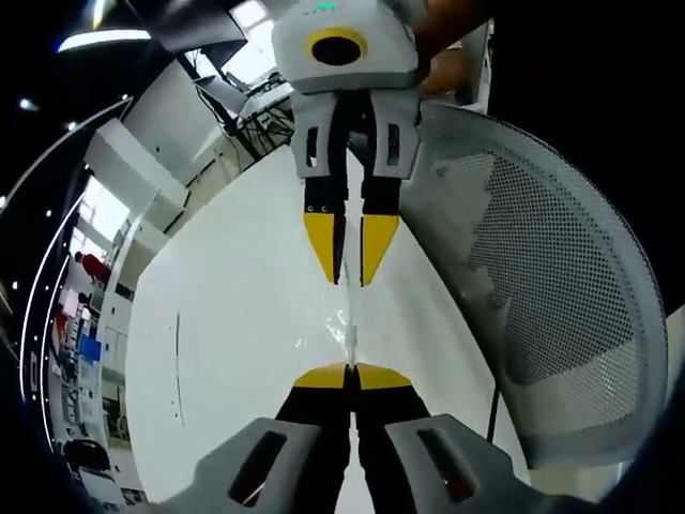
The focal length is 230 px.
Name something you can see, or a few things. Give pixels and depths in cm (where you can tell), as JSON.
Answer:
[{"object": "grey mesh office chair", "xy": [546, 277]}, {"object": "white table", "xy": [236, 321], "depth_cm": 36.6}, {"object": "clear plastic zip bag", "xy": [348, 331]}]

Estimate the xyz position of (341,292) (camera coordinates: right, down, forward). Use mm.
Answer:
(-9, 48, 311)

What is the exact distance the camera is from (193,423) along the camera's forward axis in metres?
0.29

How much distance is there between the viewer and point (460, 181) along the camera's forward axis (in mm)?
235

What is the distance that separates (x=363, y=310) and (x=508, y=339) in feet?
0.62

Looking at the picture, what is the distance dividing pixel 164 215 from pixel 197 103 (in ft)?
7.20

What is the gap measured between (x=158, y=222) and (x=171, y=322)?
3.97 metres

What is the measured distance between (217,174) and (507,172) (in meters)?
4.23

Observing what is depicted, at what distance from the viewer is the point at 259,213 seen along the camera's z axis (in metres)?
0.50

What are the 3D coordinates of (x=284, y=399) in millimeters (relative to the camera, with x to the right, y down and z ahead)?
(-89, 196, 261)

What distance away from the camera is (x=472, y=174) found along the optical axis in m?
0.21

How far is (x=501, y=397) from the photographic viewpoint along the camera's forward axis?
16.7 cm

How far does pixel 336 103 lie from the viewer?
119mm

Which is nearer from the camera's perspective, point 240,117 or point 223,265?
point 223,265

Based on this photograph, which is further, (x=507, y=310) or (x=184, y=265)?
(x=184, y=265)

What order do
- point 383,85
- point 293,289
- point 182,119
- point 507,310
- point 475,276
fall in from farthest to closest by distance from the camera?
point 182,119
point 293,289
point 475,276
point 507,310
point 383,85

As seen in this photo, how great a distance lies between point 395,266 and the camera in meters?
0.30

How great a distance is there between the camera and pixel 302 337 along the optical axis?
30.0cm
